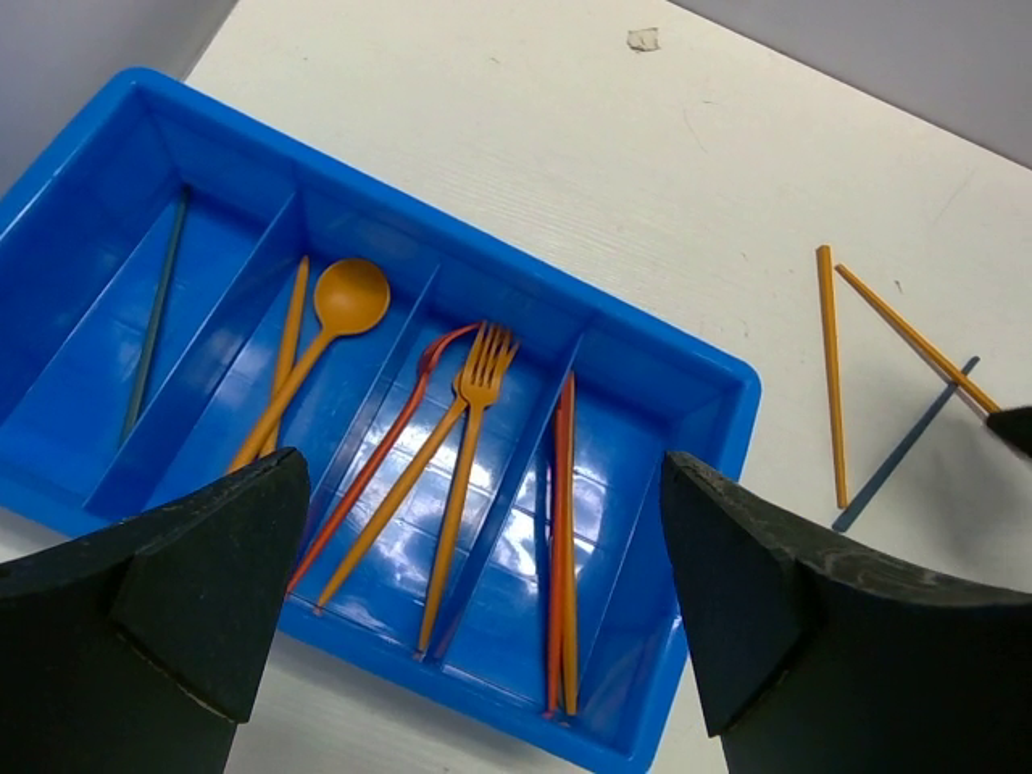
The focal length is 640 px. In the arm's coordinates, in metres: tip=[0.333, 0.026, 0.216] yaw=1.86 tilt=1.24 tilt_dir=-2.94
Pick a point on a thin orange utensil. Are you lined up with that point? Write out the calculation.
Thin orange utensil: at (431, 355)
Where the gripper would land if it went straight down: (406, 550)
Gap right in the image ~ 0.008 m
Gap up in the image ~ 0.107 m
Image right, in the arm's axes = (cos(yaw), sin(yaw)) = (cos(1.86), sin(1.86)) = (-0.285, 0.958)
Image up, in the arm's axes = (-sin(yaw), cos(yaw)) = (-0.958, -0.285)
Move = gap right * image right + gap up * image up = 0.008 * (-0.285, 0.958) + 0.107 * (-0.958, -0.285) = (-0.105, -0.023) m
Goal = tip + move = (0.333, 0.026) + (-0.105, -0.023) = (0.228, 0.003) m
Length of the move = sqrt((-0.105)**2 + (-0.023)**2) = 0.107 m
Lined up (within 0.02 m)? 0.107 >= 0.02, so no
